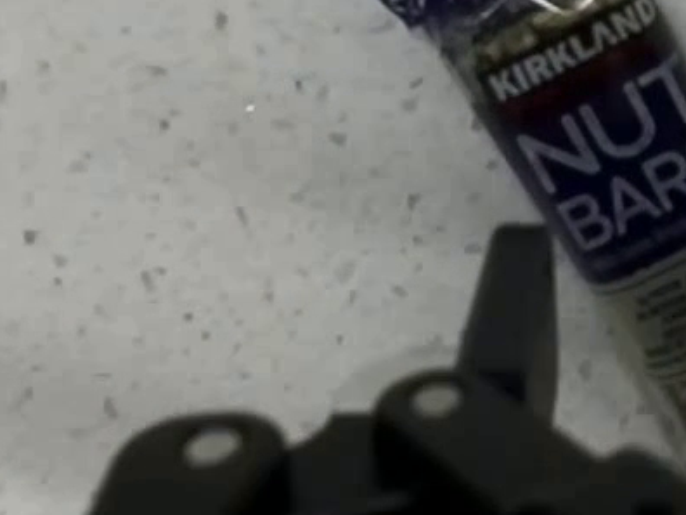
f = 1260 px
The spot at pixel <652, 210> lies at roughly 21.3 cm from the camera.
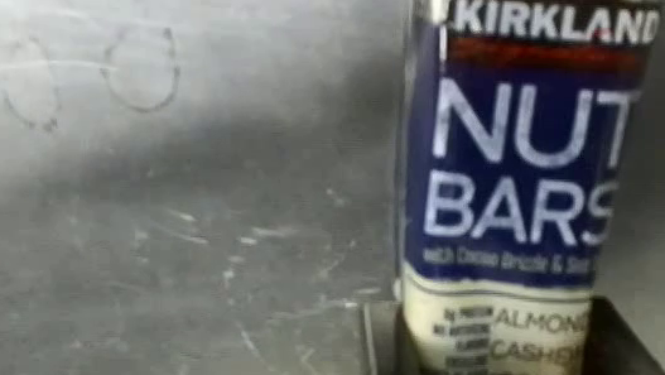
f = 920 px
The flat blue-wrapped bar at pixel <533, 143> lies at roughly 13.1 cm from the camera.
